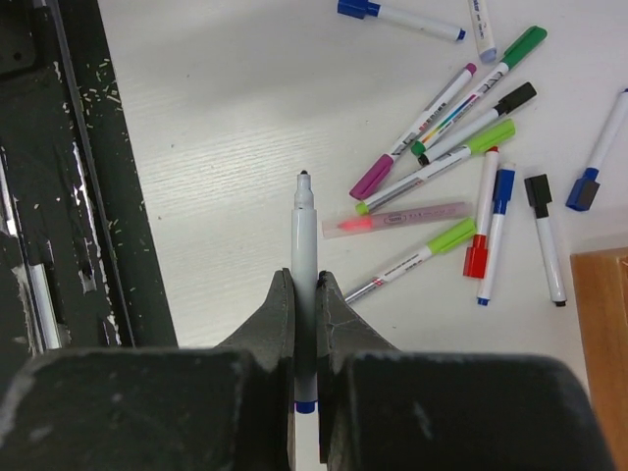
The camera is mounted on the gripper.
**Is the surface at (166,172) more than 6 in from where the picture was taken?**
Yes

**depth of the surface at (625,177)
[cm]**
30.3 cm

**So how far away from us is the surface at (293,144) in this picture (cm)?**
30.8 cm

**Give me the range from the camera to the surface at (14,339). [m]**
0.302 m

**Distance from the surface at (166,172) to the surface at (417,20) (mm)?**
234 mm

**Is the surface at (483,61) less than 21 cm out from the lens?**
No

